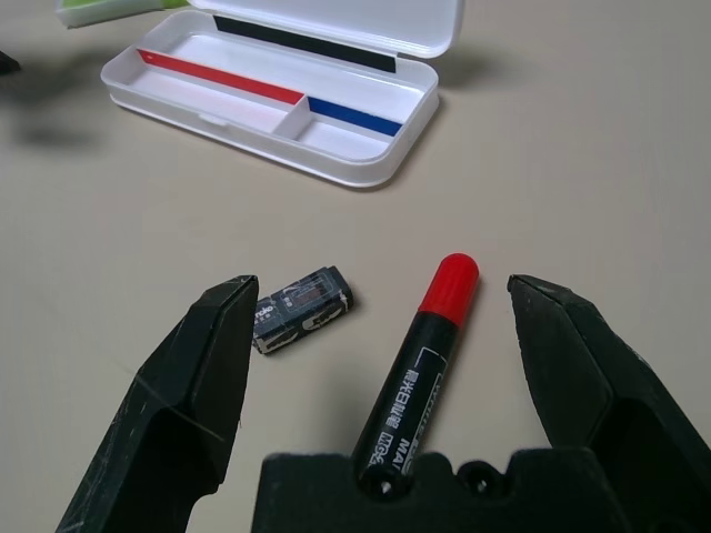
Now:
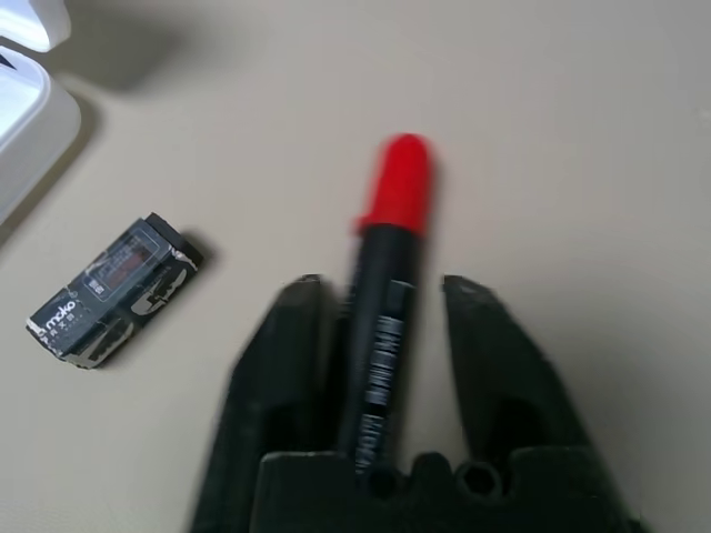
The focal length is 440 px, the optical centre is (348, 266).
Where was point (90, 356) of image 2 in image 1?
[267, 345]
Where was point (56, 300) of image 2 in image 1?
[261, 302]
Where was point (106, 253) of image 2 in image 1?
[298, 282]
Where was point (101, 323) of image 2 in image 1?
[284, 326]
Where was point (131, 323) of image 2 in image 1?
[297, 332]
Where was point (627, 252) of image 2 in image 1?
[675, 397]
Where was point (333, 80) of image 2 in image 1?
[475, 210]
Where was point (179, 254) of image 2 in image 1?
[343, 297]
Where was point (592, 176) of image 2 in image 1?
[659, 331]
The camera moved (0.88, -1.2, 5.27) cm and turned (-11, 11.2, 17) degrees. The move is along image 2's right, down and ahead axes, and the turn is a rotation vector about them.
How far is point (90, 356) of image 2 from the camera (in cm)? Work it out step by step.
Match in image 1: (267, 345)
Lens distortion: small
With the camera's turn undone = (267, 345) rotated by (11, -11.2, -17) degrees = (193, 296)
Disparity in x = 193 − 90 = 103 px
Pixels from centre = 193 − 348 = -155 px
Depth = (focal length × move right − pixels from centre × move ahead) ÷ disparity = (440 × 0.88 − (-155) × 5.27) ÷ 103 = (387.2 − (-816.85)) ÷ 103 = 1204.05 ÷ 103 = 11.7 cm
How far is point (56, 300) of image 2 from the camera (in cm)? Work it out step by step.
Match in image 1: (261, 302)
Lens distortion: small
With the camera's turn undone = (261, 302) rotated by (11, -11.2, -17) degrees = (171, 256)
Disparity in x = 171 − 56 = 115 px
Pixels from centre = 171 − 348 = -177 px
Depth = (focal length × move right − pixels from centre × move ahead) ÷ disparity = (440 × 0.88 − (-177) × 5.27) ÷ 115 = (387.2 − (-932.79)) ÷ 115 = 1319.99 ÷ 115 = 11.5 cm
